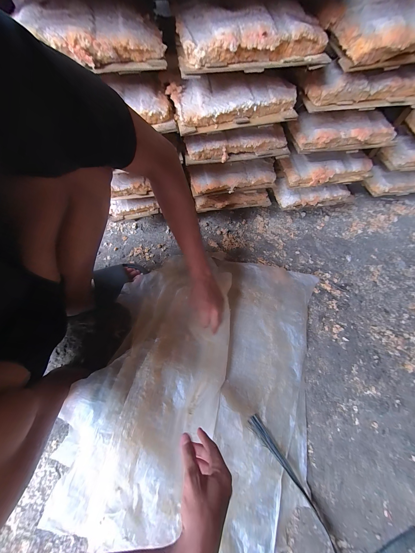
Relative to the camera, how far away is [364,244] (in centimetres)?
60.5

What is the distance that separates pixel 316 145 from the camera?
41.4 cm

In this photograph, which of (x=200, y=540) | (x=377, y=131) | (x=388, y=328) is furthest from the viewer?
(x=388, y=328)

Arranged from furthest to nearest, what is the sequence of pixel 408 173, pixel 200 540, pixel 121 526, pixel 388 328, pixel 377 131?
pixel 408 173, pixel 388 328, pixel 377 131, pixel 121 526, pixel 200 540

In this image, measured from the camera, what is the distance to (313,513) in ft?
1.187

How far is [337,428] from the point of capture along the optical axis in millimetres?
417

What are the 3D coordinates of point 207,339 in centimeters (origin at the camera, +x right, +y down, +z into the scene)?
(0.0, 15.7, 47.1)

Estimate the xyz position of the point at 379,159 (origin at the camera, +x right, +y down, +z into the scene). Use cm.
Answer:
(48.2, -32.8, 53.3)

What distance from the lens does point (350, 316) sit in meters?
0.515

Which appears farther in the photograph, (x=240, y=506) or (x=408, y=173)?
(x=408, y=173)

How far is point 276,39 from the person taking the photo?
26.2 cm

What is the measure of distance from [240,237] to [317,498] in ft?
2.068

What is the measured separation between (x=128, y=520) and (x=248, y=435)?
0.249 m

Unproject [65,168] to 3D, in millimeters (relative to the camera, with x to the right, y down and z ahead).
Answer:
(-148, -113, 200)

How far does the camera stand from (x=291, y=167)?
1.613ft

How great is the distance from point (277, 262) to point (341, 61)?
0.408 m

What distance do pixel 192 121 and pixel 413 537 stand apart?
2.884 ft

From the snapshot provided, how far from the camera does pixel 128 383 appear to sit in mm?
404

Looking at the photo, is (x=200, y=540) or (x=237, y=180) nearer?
(x=200, y=540)

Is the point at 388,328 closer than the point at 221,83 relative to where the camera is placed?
No

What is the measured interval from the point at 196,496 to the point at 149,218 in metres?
0.656

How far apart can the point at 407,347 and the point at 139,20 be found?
85.3 cm

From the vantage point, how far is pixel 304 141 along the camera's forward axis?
400 millimetres
